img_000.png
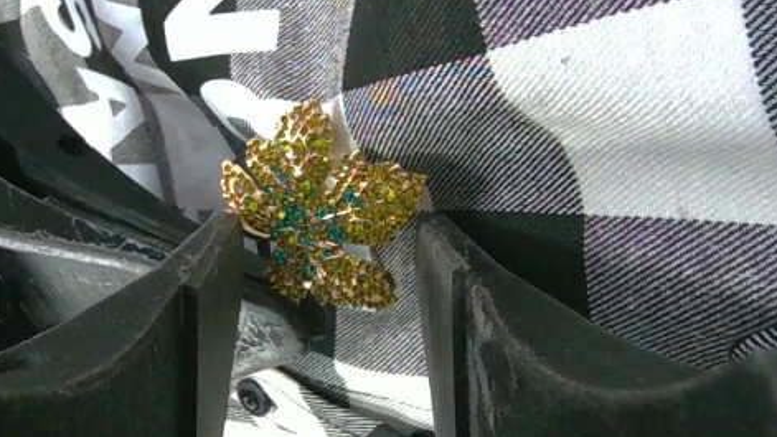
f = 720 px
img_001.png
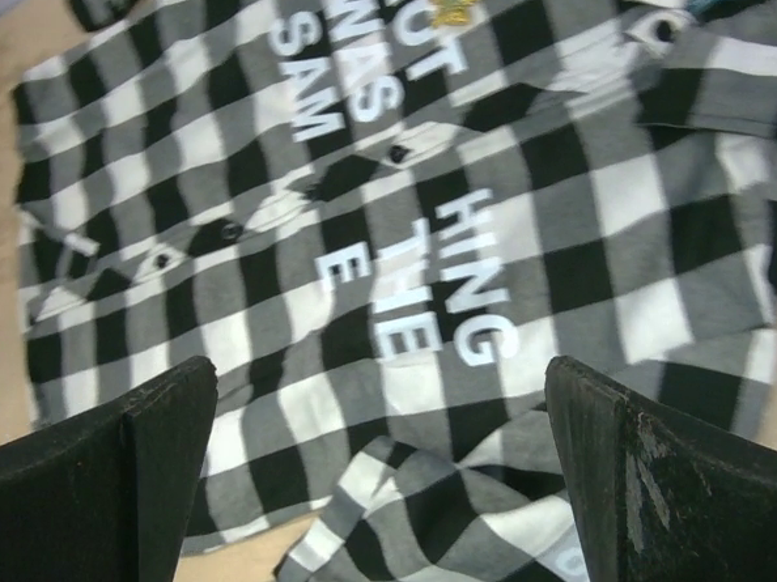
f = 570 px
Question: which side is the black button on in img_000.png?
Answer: left

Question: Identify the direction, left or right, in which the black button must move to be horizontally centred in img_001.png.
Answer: left

